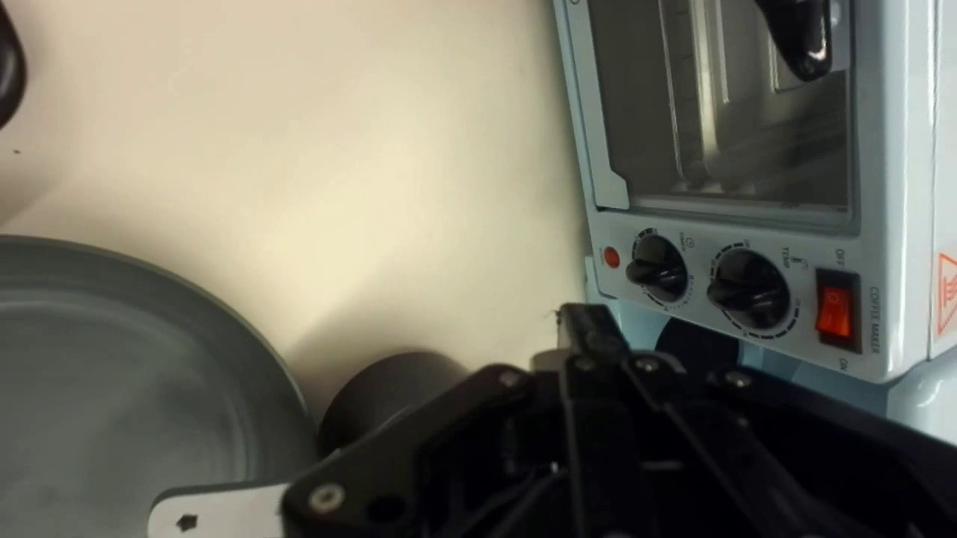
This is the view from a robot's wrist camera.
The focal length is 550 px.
width of the black knob seen at column 656, row 271 in scene ... 2.8 centimeters.
camera range to the grey plate ... 27.4 centimeters.
